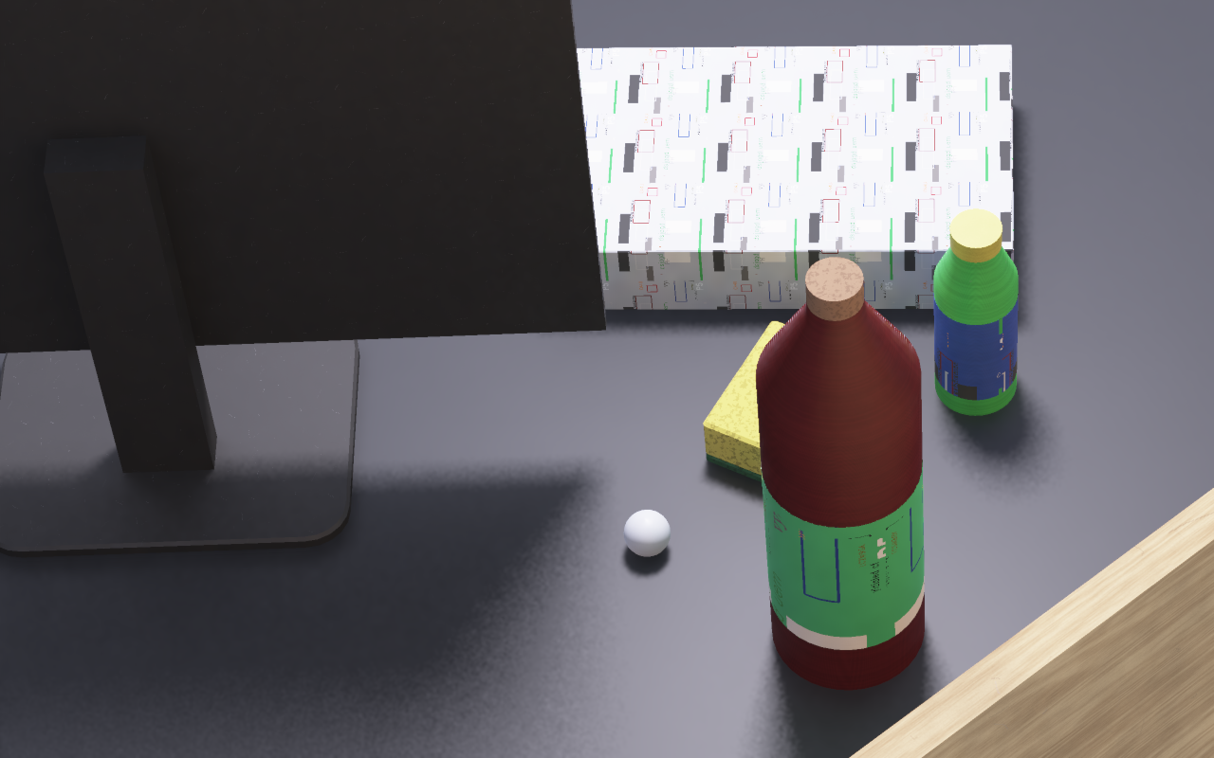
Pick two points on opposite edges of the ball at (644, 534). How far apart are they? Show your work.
Actual size ≈ 2.7 cm
Endpoints: (630, 549), (663, 516)
Size in pixels = √((663 - 630)² + (549 - 516)²) = 47 px
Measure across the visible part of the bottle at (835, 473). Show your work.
Actual size ≈ 8.6 cm
Endpoints: (762, 478), (922, 468)
Size in pixels = √((922 - 762)² + (478 - 468)²) = 160 px
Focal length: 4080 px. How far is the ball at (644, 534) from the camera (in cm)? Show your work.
Depth = focal length · actual size / size in pixels = 4080 · 2.7 / 47 = 234.4 cm
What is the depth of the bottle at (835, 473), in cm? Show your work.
Depth = focal length · actual size / size in pixels = 4080 · 8.6 / 160 = 219.3 cm
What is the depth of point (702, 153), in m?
2.507
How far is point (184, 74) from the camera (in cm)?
220.6
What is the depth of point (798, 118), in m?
2.520
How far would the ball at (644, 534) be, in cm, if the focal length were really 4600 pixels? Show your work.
Depth = focal length · actual size / size in pixels = 4600 · 2.7 / 47 = 264.3 cm
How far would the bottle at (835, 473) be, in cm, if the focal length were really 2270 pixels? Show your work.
Depth = focal length · actual size / size in pixels = 2270 · 8.6 / 160 = 122.0 cm
